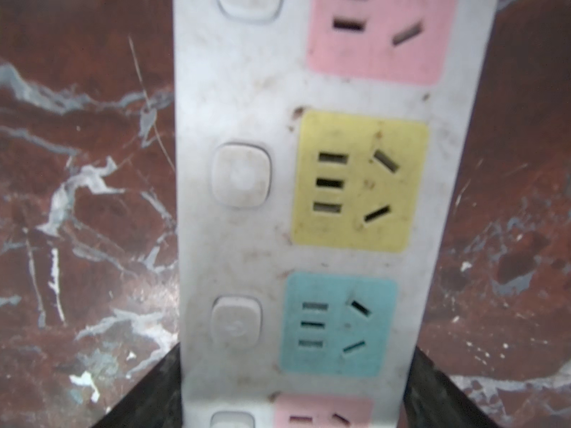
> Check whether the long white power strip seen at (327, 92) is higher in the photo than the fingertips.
Yes.
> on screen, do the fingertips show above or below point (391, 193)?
Below.
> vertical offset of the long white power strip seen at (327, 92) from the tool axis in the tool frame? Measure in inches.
3.4 in up.
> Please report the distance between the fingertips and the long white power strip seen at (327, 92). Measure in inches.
3.4 in.
